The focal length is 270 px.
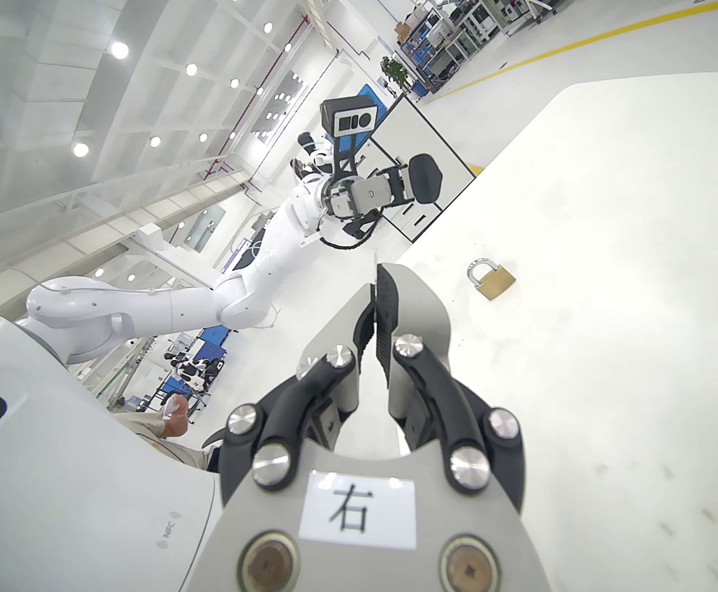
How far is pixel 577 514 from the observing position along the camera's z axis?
0.589ft

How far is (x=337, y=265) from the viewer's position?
380.9cm

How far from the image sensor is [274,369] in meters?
3.311

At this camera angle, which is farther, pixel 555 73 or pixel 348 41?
pixel 348 41

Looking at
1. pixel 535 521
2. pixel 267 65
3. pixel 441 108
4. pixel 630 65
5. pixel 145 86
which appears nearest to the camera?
pixel 535 521

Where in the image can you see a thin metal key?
(376, 271)

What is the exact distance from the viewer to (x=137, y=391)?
4.513 meters

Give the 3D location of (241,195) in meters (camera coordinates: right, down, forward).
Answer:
(-2.666, -1.920, 5.738)

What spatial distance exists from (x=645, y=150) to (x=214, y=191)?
22.195ft

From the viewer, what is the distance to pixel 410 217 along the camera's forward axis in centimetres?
229.2

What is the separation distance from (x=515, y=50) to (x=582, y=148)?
4645 millimetres

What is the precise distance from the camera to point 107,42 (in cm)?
236.6

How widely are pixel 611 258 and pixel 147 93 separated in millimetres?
5338

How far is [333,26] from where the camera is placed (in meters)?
5.183

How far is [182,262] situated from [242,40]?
4003 mm

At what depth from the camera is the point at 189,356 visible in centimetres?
460.2

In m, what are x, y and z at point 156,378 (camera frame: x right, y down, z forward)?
(-3.803, 1.757, 4.630)
